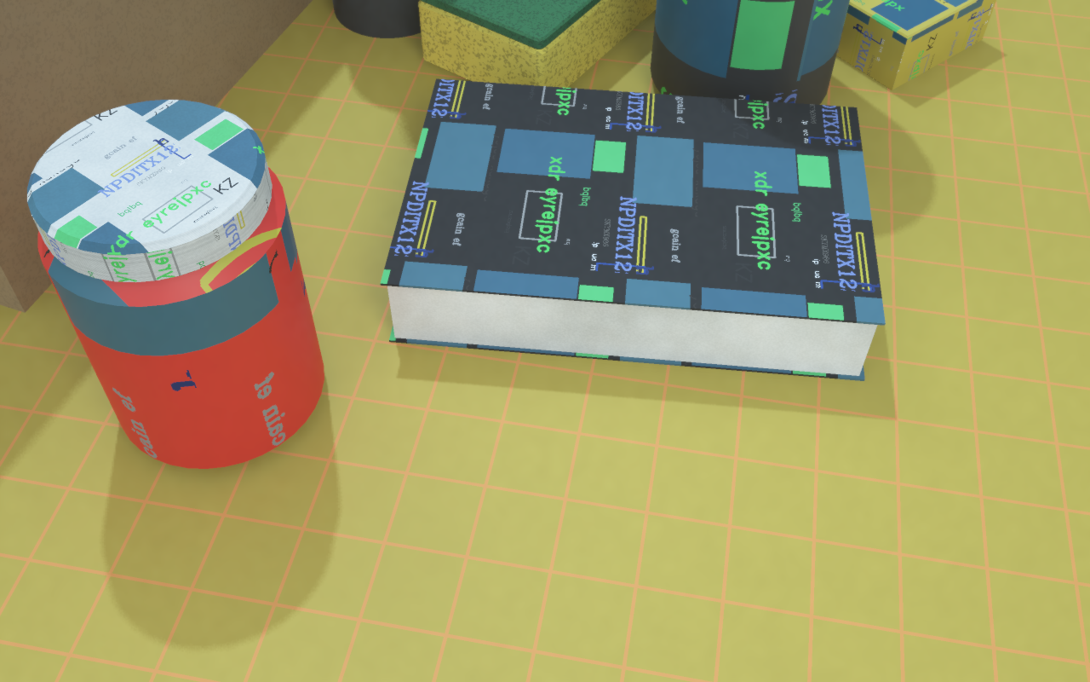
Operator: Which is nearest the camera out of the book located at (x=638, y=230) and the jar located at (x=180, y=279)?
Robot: The jar
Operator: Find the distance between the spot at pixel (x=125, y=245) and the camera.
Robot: 11.9 inches
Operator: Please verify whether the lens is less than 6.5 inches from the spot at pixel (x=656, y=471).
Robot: No
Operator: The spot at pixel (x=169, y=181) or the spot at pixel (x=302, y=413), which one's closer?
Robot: The spot at pixel (x=169, y=181)
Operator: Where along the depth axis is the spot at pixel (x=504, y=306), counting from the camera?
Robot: 15.9 inches
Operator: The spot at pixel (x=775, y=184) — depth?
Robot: 17.1 inches
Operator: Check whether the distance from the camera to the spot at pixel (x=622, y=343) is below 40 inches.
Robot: Yes
